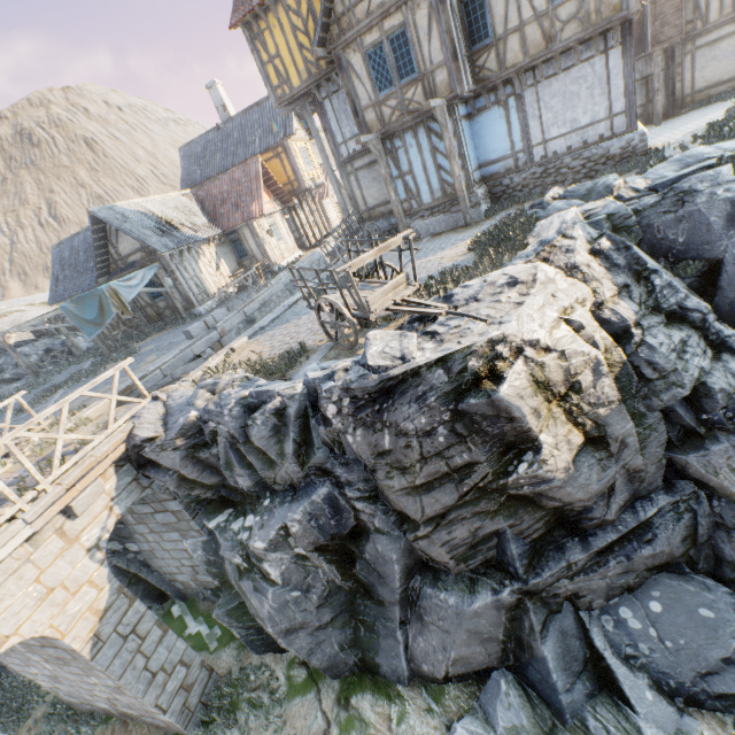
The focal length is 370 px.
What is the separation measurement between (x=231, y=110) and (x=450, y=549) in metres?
31.3

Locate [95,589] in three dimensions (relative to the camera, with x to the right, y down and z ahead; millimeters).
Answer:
(-5171, 4230, 6996)

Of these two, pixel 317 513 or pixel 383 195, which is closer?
pixel 317 513

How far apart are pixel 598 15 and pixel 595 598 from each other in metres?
15.0

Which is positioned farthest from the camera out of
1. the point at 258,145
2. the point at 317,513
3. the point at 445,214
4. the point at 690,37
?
the point at 258,145

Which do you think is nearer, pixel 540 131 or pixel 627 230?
pixel 627 230

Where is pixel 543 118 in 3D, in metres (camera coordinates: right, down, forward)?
(6.08, -8.58, 12.68)

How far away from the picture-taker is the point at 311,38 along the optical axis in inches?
566

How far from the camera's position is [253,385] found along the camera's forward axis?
7312 millimetres

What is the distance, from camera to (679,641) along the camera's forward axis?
6.79 m

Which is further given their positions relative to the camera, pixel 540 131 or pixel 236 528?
pixel 540 131

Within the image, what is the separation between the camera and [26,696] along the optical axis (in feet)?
35.2

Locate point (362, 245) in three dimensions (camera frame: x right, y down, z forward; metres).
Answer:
(-0.26, -6.22, 18.69)

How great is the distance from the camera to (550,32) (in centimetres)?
1105

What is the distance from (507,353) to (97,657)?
9.07m

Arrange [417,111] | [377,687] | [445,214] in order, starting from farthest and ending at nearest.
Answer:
[445,214] > [417,111] > [377,687]

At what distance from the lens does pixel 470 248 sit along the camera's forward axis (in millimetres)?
10297

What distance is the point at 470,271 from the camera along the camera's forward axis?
8.02 meters

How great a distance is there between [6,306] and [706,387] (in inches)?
1859

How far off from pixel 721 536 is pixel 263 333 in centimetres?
1153

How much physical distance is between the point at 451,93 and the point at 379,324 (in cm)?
924

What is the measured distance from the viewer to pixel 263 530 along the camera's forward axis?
7.02 metres

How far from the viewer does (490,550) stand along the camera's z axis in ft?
21.8
